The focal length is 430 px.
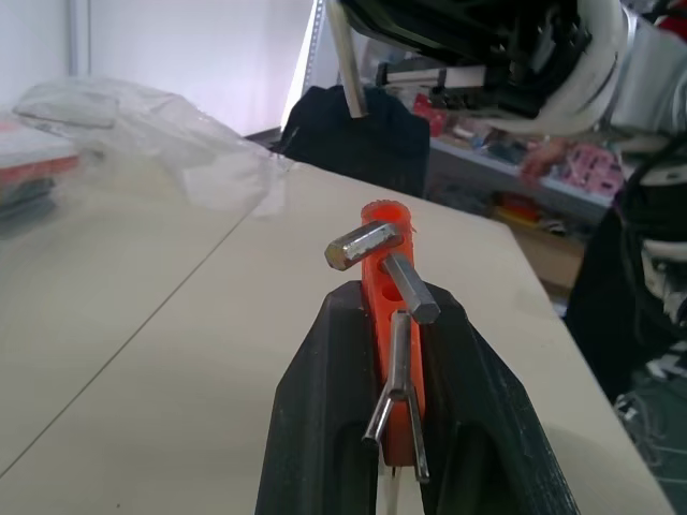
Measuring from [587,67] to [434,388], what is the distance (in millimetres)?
143

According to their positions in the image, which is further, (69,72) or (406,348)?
(69,72)

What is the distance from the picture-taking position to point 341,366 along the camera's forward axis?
0.209ft

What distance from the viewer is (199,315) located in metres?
0.32

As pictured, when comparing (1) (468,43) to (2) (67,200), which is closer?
(1) (468,43)

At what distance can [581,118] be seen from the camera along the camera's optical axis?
0.537 ft

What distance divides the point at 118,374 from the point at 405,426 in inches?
9.44

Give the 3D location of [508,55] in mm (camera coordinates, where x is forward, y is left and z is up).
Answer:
(134, -52, 66)

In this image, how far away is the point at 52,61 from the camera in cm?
79.7

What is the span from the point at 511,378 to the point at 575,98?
0.446 feet

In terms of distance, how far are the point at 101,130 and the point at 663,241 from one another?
0.50 m

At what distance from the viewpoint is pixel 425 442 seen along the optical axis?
0.06 meters

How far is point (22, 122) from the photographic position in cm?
41.7

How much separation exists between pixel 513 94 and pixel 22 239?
373 mm

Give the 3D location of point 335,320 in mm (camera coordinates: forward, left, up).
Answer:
(74, 1, -10)

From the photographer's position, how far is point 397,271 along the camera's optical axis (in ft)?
0.24

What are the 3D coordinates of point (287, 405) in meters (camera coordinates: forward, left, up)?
(0.062, 0.008, -0.021)

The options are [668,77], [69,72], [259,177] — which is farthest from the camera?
[69,72]

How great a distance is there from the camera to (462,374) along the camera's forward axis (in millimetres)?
63

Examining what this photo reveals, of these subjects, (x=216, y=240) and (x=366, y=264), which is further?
(x=216, y=240)

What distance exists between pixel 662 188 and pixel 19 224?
454 millimetres

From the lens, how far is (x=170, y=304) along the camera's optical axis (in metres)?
0.32

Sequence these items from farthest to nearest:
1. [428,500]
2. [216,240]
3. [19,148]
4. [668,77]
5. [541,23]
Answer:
[216,240] → [19,148] → [668,77] → [541,23] → [428,500]
